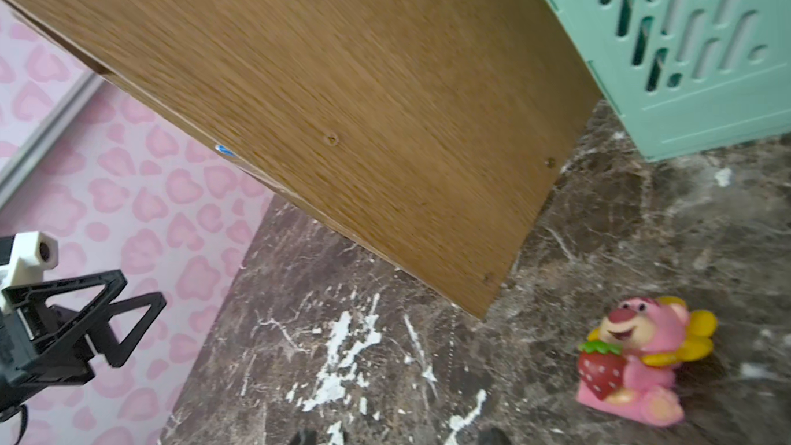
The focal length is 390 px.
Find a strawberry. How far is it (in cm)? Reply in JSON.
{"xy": [601, 364], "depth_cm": 17.4}
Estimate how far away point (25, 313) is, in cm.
31.1
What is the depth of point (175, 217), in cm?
81.4
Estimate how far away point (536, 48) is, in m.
0.268
